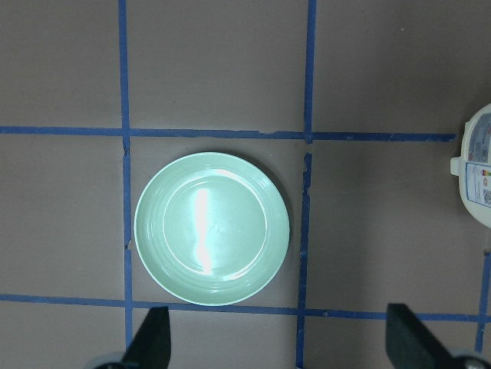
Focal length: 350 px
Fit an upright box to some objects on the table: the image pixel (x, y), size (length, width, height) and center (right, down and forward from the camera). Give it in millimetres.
light green plate: [211, 228], [200, 200, 17], [-46, 60, 480] mm

